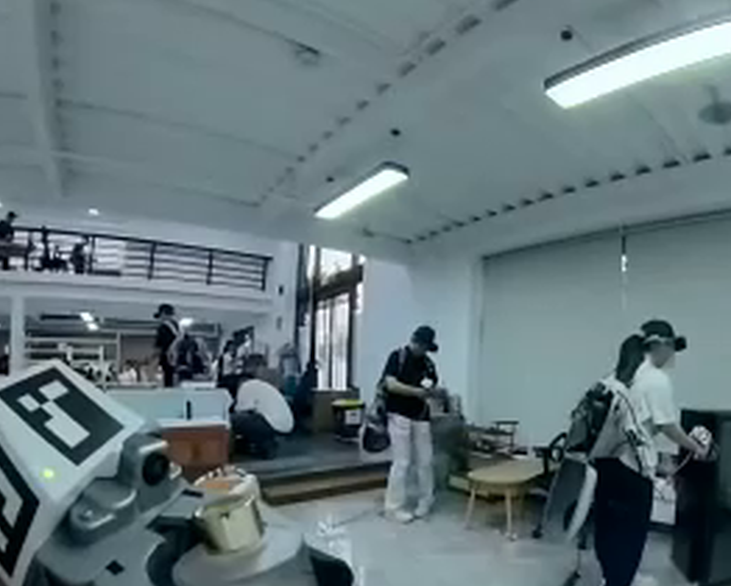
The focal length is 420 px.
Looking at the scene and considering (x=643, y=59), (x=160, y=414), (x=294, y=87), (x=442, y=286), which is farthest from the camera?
(x=442, y=286)

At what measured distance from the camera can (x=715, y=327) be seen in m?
2.474

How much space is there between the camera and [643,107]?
7.432ft

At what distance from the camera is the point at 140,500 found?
0.204 m

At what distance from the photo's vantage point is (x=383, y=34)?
7.288 feet

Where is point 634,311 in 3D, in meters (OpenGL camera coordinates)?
(2.248, -0.067, -3.110)

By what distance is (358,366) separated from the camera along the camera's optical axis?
251.17 inches

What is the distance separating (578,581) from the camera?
73.50 inches

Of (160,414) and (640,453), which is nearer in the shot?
(640,453)

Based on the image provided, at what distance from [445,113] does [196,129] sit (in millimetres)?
1832

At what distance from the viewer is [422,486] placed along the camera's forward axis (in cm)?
351.5

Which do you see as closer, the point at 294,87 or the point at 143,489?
the point at 143,489

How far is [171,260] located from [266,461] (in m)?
4.458

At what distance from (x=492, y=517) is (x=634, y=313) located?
2229mm

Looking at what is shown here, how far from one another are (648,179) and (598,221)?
57.6 centimetres

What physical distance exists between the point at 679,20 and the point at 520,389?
346.5 centimetres

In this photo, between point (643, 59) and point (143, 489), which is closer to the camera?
point (143, 489)

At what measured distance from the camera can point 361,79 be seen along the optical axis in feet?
8.631

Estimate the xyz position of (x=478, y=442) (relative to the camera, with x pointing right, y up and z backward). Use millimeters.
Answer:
(1163, -1603, -4260)

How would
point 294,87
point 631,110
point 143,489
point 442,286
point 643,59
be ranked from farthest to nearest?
point 442,286, point 294,87, point 631,110, point 643,59, point 143,489

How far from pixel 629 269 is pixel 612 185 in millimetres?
767

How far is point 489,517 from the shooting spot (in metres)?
3.208

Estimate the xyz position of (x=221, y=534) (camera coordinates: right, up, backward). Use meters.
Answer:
(-0.078, -0.113, -0.195)
